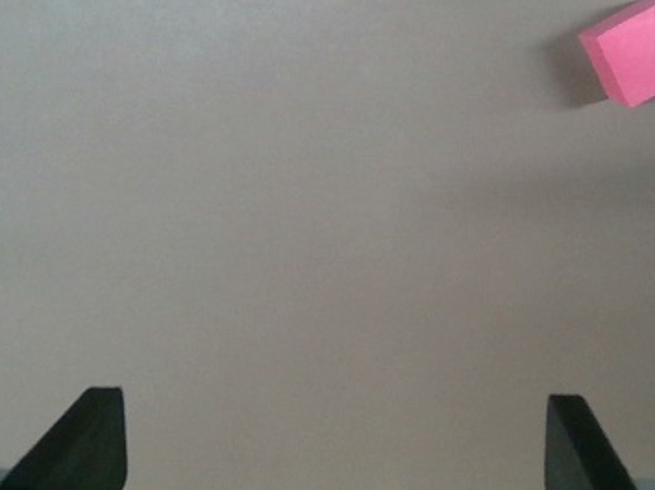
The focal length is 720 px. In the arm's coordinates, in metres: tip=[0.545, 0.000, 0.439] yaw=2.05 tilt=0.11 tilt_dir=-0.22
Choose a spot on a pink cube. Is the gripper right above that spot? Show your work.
Pink cube: pixel (641, 49)
Going straight down, the gripper lands at: (405, 148)
Offset right in the picture: about 0.173 m
Offset up in the picture: about 0.081 m
Picture right, in the arm's axes = (cos(yaw), sin(yaw)) = (cos(2.05), sin(2.05)) = (-0.461, 0.887)
Picture up, in the arm's axes = (-sin(yaw), cos(yaw)) = (-0.887, -0.461)
Move = offset right * picture right + offset up * picture up = 0.173 * (-0.461, 0.887) + 0.081 * (-0.887, -0.461) = (-0.152, 0.116) m
Target = tip + move = (0.545, 0.000) + (-0.152, 0.116) = (0.393, 0.116) m
Distance to move = sqrt((-0.152)^2 + 0.116^2) = 0.191 m
Lined up (within 0.02 m)? 0.191 >= 0.02, so no
